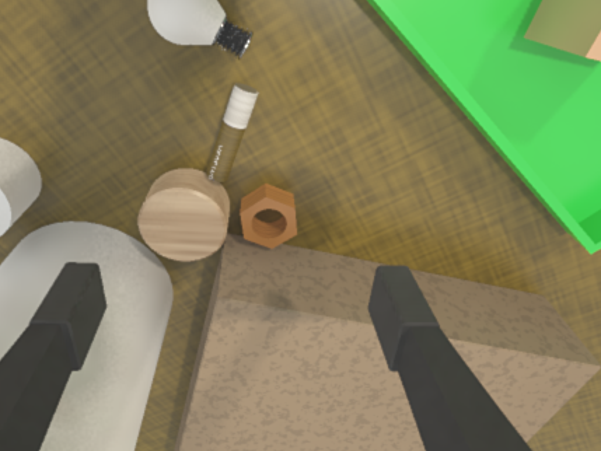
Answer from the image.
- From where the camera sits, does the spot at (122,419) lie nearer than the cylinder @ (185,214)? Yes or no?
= yes
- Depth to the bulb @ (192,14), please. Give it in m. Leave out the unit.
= 0.134
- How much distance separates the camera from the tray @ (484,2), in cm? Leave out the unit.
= 15.9
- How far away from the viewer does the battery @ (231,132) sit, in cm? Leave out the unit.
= 17.2
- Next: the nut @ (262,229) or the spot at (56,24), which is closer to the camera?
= spot at (56,24)
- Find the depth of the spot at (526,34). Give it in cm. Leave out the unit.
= 16.7
